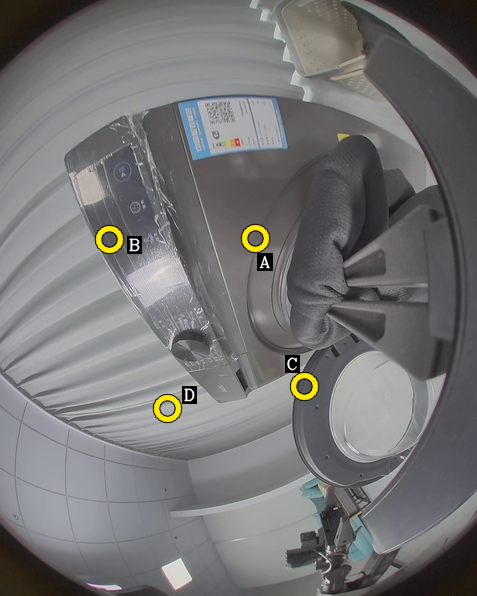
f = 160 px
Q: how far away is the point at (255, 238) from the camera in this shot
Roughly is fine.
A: 195 mm.
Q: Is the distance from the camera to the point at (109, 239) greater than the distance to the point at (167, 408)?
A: No.
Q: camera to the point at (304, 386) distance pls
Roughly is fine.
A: 345 mm.
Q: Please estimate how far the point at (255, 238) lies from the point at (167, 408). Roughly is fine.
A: 1631 mm.
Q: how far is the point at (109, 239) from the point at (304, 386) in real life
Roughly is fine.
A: 456 mm.
